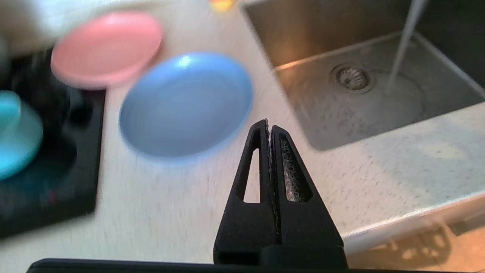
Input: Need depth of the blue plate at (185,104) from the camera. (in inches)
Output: 15.4 inches from the camera.
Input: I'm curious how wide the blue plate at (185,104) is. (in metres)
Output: It's about 0.200 metres across.
